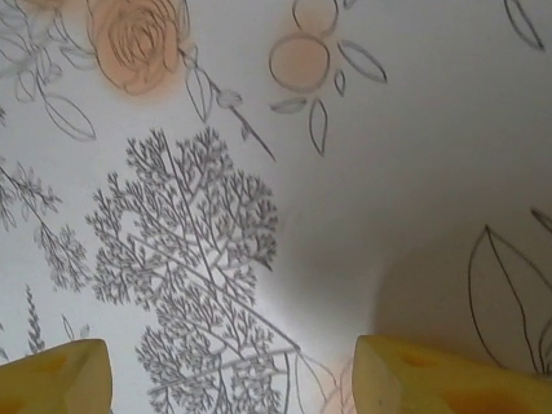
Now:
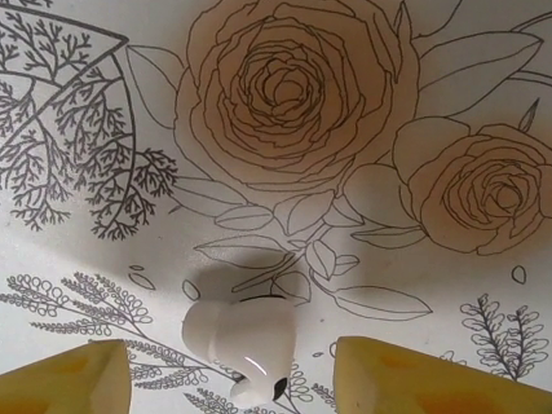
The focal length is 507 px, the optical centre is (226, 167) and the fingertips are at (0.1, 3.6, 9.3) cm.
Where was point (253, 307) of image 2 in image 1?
out of view
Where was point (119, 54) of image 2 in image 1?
[290, 357]
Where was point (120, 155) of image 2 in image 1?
out of view
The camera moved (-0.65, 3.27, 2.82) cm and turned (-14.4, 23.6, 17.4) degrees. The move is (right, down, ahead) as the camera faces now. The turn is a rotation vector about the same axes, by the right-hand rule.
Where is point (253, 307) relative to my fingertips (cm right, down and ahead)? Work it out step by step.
Same point in image 1: out of view, so can't triangulate
Estimated depth ~ 10.0 cm
Right of the camera = (x - centre x) * depth / focal length = (253 - 226) * 10.0 / 507 = 0.5 cm
Down from the camera = (y - centre y) * depth / focal length = (307 - 167) * 10.0 / 507 = 2.8 cm
Offset = (right, down, depth) - fingertips = (0.5, 2.8, 10.0) - (0.1, 3.6, 9.3) = (0.4, -0.8, 0.7) cm
Between the fingers? maybe
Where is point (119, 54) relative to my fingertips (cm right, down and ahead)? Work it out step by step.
Same point in image 1: (290, 357)
Lens distortion: small
With the camera's turn undone = (290, 357) rotated by (14.4, -23.6, -17.4) degrees = (115, 229)
Shift in y = 229 - 54 = 175 px
Pixels from centre = 229 - 167 = 62 px
Depth = (focal length * move down - pixels from centre * move ahead) / shift = (507 * 3.27 - 62 * 2.82) / 175 = (1657.89 - 174.84) / 175 = 1483.05 / 175 = 8.5 cm
Right of the camera = (x - centre x) * depth / focal length = (119 - 226) * 8.5 / 507 = -1.8 cm
Down from the camera = (y - centre y) * depth / focal length = (54 - 167) * 8.5 / 507 = -1.9 cm
Offset = (right, down, depth) - fingertips = (-1.8, -1.9, 8.5) - (0.1, 3.6, 9.3) = (-1.9, -5.5, -0.8) cm
Between the fingers? no
